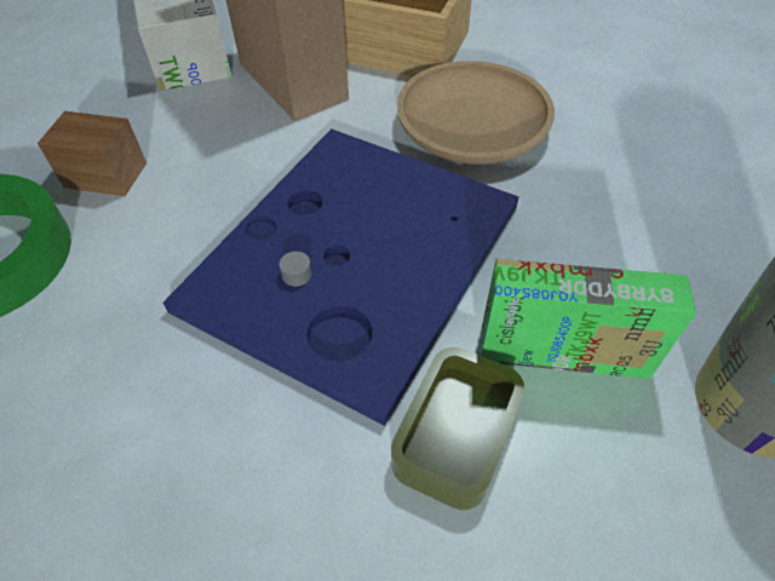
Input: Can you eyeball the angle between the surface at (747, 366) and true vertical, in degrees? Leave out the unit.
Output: 3
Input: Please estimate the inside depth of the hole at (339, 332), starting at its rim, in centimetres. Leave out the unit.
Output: 0.7
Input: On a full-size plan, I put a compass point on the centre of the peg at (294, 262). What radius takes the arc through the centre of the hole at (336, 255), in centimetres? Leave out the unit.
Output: 2.7
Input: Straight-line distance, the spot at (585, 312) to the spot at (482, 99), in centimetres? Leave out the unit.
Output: 24.4
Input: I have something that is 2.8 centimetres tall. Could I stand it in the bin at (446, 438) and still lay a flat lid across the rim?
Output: no
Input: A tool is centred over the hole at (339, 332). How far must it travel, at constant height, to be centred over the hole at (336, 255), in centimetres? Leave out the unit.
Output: 5.5
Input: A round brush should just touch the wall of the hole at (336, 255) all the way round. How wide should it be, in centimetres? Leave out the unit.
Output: 1.6
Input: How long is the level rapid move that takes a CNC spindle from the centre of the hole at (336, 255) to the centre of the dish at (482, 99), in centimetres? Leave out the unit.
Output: 16.3
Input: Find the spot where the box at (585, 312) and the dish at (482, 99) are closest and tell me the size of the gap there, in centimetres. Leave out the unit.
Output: 12.4
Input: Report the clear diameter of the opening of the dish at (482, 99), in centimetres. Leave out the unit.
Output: 10.4
